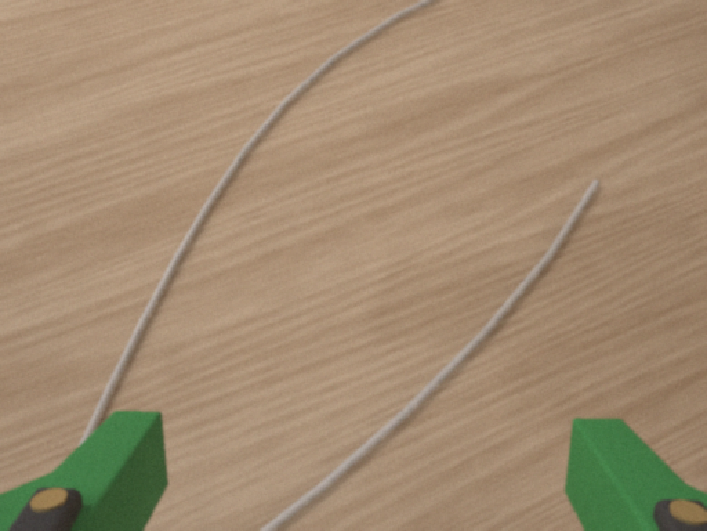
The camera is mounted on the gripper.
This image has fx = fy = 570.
Pixel (337, 26) and pixel (180, 516): which one is nearer to the camera?
Answer:
pixel (180, 516)
checking depth order, pixel (330, 273) or pixel (399, 447) nearer the camera?
Answer:
pixel (399, 447)
From this vantage point, how far off is pixel (80, 252) in inches?
Answer:
9.4 in
Range to pixel (80, 291) in inches?
Answer:
9.1 in
Estimate the camera's range to pixel (463, 172). (Unit: inches)
Answer:
10.2 in
